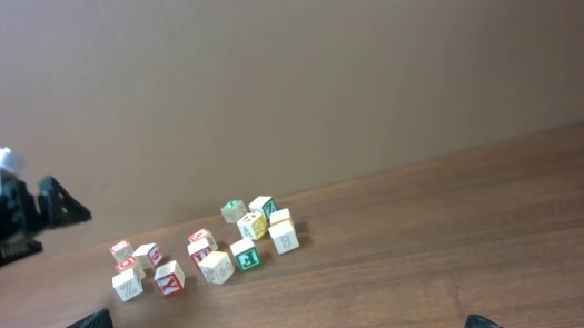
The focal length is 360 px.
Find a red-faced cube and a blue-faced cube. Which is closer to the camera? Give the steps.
Red-faced cube: pixel (168, 274), depth ≈ 47.7 cm
Blue-faced cube: pixel (235, 210), depth ≈ 60.7 cm
Comparison: 47.7 < 60.7
Closer: red-faced cube
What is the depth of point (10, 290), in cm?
68.4
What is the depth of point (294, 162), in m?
0.625
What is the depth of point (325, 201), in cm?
58.0
